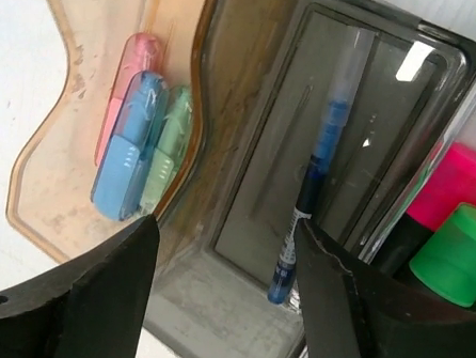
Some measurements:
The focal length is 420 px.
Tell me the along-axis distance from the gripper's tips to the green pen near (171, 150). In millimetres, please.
72 millimetres
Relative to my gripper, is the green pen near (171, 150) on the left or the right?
Left
